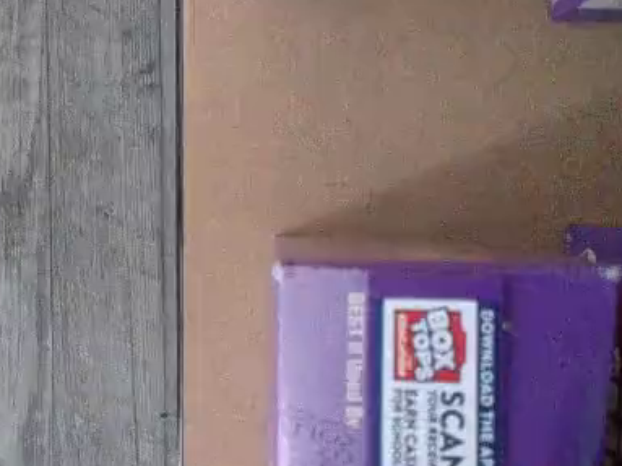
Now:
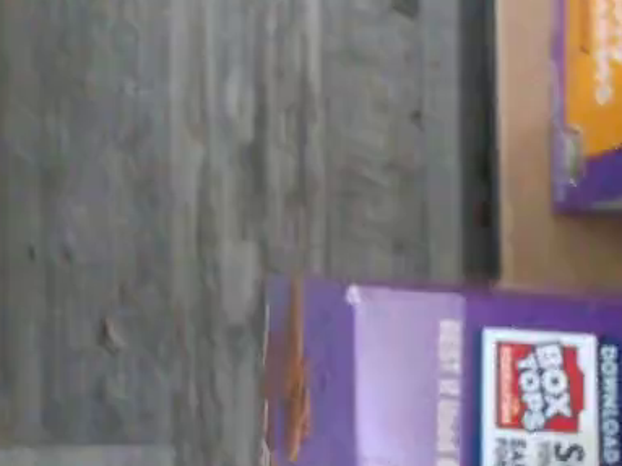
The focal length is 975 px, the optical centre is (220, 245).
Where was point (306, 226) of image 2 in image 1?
[19, 11]
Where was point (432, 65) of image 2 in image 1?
out of view
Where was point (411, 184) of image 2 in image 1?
out of view
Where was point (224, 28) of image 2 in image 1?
out of view
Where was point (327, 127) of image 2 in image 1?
out of view
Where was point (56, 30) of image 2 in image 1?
out of view
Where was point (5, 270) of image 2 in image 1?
out of view
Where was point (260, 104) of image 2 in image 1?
out of view
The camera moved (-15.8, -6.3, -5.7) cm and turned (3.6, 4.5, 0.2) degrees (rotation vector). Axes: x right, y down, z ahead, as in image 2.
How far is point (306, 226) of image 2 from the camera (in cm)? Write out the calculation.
Same point in image 1: (19, 11)
Lens distortion: small
Corrected for the turn = (19, 11) rotated by (-3.6, -4.5, -0.2) degrees = (-60, 72)
Shift in x = -60 - 306 = -366 px
Pixels from centre = -60 - 220 = -280 px
Depth = (focal length * move right - pixels from centre * move ahead) / shift = (975 * (-15.8) - (-280) * (-5.7)) / (-366) = (-15405 - 1596) / (-366) = -17001 / (-366) = 46.5 cm
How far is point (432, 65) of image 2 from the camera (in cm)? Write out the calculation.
Same point in image 1: out of view, so can't triangulate
Depth ≈ 47.1 cm
